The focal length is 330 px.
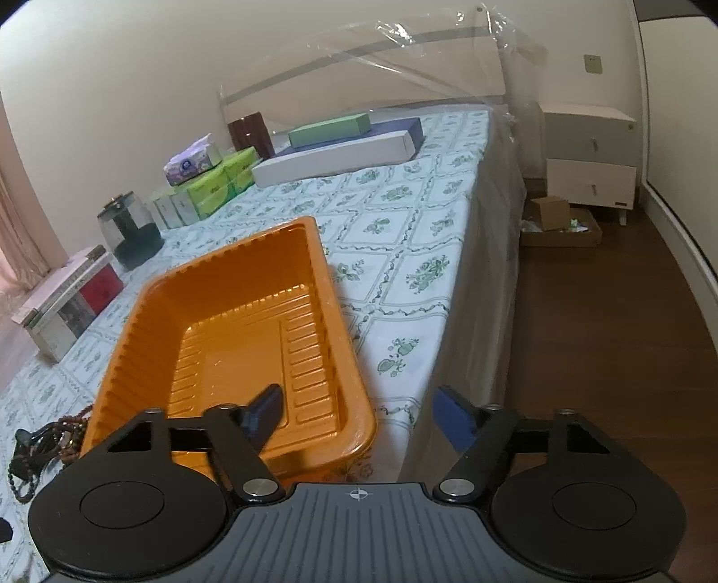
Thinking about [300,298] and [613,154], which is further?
[613,154]

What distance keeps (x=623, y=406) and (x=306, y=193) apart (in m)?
0.867

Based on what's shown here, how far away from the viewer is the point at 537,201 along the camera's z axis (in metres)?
1.095

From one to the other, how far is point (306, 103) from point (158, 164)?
83.2cm

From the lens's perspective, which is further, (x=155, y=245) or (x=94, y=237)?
(x=94, y=237)

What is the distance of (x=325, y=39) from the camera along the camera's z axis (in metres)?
1.245

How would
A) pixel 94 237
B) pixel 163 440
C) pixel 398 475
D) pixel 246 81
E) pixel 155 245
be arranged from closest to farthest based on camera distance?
pixel 163 440, pixel 398 475, pixel 155 245, pixel 94 237, pixel 246 81

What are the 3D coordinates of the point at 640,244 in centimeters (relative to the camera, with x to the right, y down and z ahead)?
(113.2, -26.7, 97.3)

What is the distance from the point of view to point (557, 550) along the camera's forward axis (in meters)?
0.035

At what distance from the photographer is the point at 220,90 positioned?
1617 mm

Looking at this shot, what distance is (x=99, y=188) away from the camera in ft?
3.636

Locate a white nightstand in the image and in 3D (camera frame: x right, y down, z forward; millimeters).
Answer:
[588,157], at (889, -594, 969)

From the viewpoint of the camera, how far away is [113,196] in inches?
46.59

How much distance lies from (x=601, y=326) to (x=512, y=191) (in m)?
0.472

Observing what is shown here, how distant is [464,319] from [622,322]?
0.837 metres

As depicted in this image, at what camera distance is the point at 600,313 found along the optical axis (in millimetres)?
826

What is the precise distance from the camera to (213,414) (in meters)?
0.086

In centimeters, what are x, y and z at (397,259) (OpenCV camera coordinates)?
(4.2, -5.5, 35.5)
